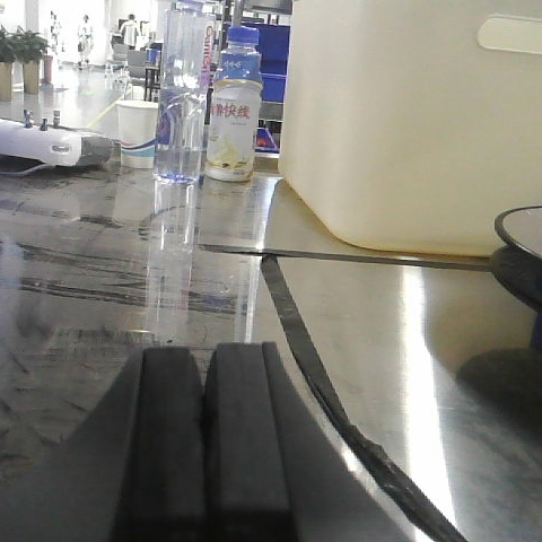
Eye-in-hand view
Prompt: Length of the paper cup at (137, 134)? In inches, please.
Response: Around 3.4 inches.

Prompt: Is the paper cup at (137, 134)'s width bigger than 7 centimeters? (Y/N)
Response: N.

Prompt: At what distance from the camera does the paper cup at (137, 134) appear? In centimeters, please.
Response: Around 71.8 centimeters.

